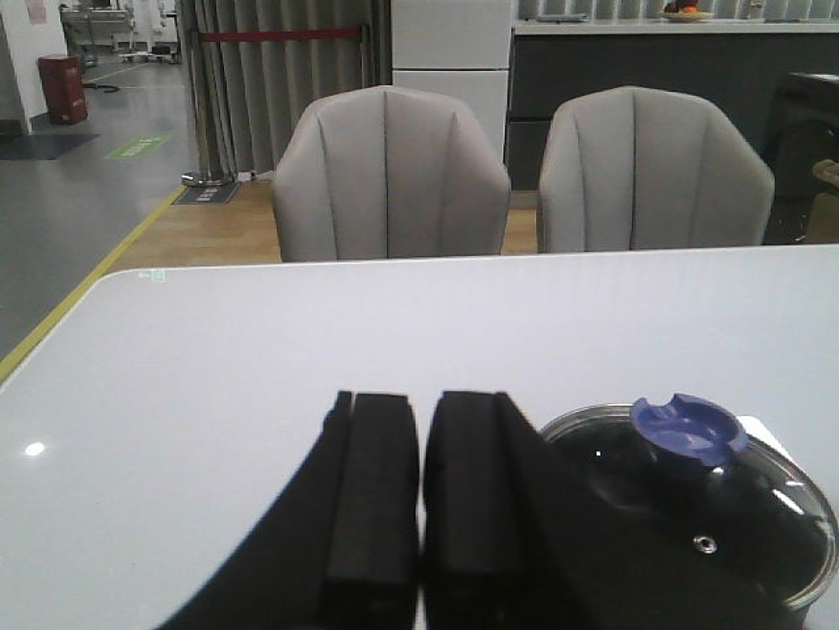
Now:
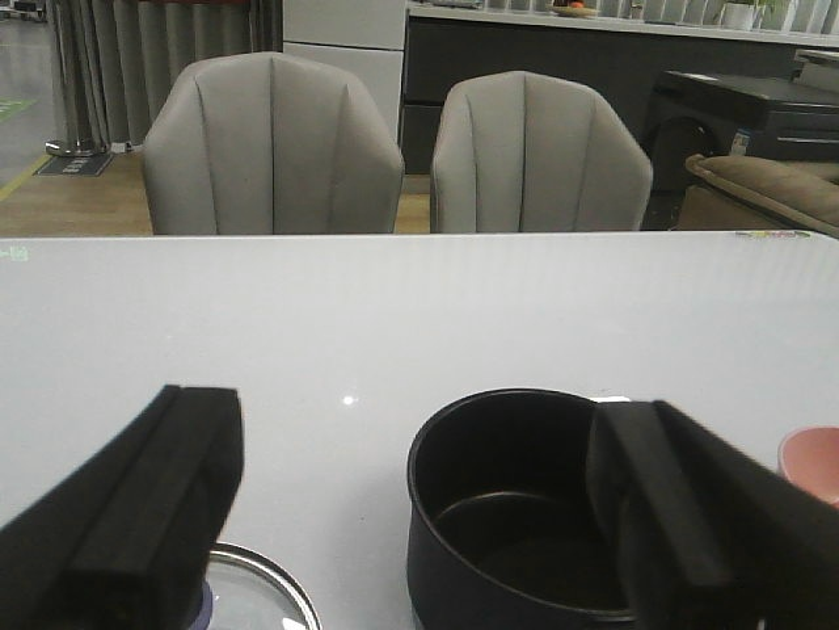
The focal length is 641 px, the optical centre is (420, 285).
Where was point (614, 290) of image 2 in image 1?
[732, 309]
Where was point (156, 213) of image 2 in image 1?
[284, 241]
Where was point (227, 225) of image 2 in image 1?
[346, 249]
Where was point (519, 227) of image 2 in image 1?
[631, 243]
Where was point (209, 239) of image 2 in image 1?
[333, 264]
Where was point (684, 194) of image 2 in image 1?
[813, 202]
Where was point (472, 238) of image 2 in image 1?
[585, 257]
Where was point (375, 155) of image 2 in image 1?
[482, 177]
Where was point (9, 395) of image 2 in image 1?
[176, 406]
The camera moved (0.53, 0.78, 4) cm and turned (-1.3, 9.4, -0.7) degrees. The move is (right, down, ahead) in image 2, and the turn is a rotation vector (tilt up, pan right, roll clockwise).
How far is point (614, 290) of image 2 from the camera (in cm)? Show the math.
In image 1: (732, 309)
Lens distortion: small
Without the rotation = (732, 309) rotated by (1.3, -9.4, 0.7) degrees = (610, 296)
Shift in y = 296 − 290 = 6 px, too small to triangulate
Depth by eye ≈ 79.6 cm
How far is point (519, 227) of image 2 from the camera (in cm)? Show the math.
In image 1: (631, 243)
Lens distortion: small
Without the rotation = (631, 243) rotated by (1.3, -9.4, 0.7) degrees = (520, 232)
Shift in y = 232 − 227 = 5 px, too small to triangulate
Depth by eye ≈ 141.6 cm
